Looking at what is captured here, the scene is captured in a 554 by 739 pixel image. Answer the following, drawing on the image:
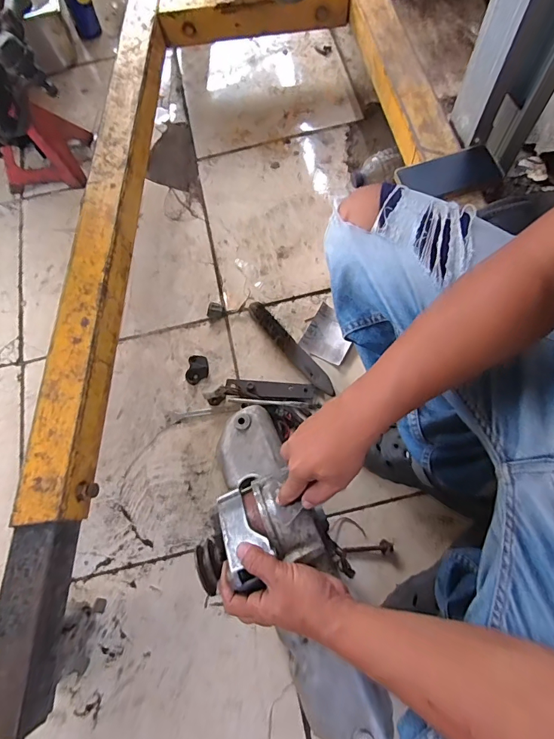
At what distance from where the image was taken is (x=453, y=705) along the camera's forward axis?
30.3 centimetres

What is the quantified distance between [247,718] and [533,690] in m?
0.500

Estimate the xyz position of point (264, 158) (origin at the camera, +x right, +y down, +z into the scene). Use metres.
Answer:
(-0.028, -0.485, 0.939)

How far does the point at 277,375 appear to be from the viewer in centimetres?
77.7

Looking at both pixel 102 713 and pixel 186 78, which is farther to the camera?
pixel 186 78

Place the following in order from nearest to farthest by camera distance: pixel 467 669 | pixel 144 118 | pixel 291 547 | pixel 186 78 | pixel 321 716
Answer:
pixel 467 669 → pixel 291 547 → pixel 321 716 → pixel 144 118 → pixel 186 78

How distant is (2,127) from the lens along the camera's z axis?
704 mm

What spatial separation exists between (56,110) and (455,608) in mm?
1293

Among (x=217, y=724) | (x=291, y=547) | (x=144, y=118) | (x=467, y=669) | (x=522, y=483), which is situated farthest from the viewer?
(x=144, y=118)

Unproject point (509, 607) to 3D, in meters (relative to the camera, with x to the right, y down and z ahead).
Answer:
(0.197, 0.200, 0.358)

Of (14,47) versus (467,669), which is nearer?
(467,669)

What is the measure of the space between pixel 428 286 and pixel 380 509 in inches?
16.46

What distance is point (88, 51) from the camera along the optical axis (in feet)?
3.675

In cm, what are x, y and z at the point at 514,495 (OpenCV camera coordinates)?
(22.0, 11.6, 38.6)

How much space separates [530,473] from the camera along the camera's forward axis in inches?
15.02

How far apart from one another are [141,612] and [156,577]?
2.09 inches

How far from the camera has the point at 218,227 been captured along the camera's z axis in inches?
35.29

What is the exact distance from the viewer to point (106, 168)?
0.753 metres

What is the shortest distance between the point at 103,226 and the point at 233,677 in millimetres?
740

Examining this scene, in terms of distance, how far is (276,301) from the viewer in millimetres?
832

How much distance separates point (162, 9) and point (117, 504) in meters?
1.011

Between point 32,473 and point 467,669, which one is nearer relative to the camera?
point 467,669

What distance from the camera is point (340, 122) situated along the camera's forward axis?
95.4 centimetres
